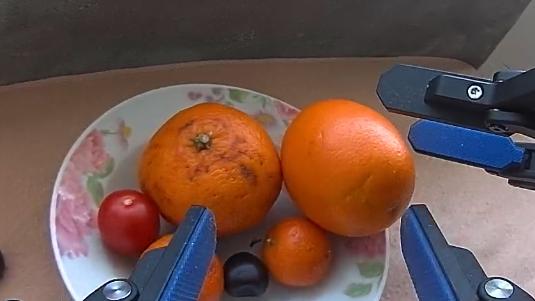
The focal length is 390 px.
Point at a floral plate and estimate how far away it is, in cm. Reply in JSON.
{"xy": [88, 160], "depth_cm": 18.6}
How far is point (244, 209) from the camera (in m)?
0.178
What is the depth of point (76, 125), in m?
0.220
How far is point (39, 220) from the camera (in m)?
0.173
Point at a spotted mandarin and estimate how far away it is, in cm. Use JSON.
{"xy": [210, 166], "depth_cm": 17.3}
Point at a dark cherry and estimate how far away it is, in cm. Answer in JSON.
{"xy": [246, 275], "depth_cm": 17.8}
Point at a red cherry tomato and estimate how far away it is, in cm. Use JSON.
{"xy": [128, 222], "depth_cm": 16.0}
